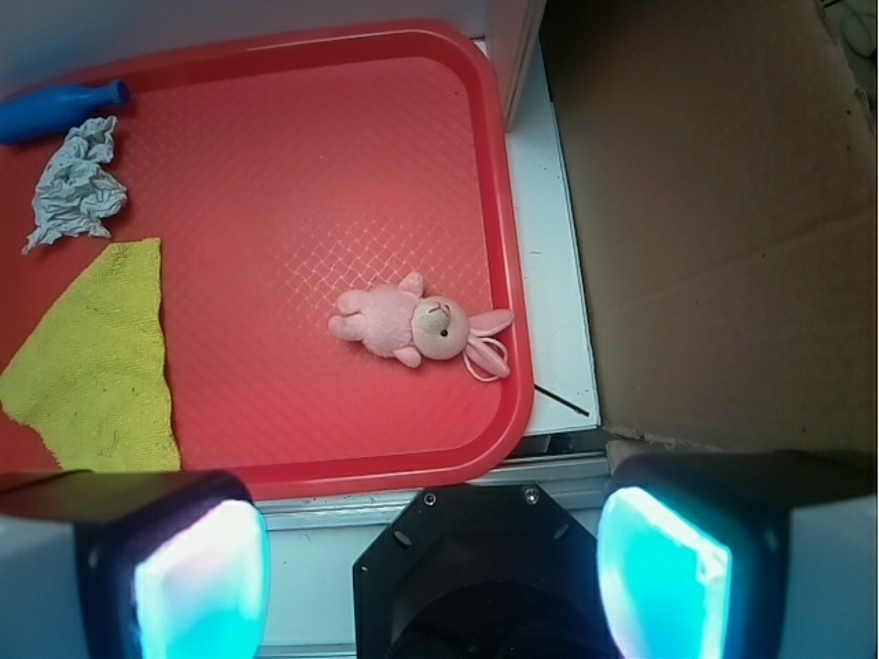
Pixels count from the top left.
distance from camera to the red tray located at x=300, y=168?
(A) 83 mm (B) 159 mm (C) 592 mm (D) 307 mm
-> D
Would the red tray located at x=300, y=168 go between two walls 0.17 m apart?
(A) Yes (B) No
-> B
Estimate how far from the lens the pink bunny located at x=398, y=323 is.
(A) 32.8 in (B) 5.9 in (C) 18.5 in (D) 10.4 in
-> D
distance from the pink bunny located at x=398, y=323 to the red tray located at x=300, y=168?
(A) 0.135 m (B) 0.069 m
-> A
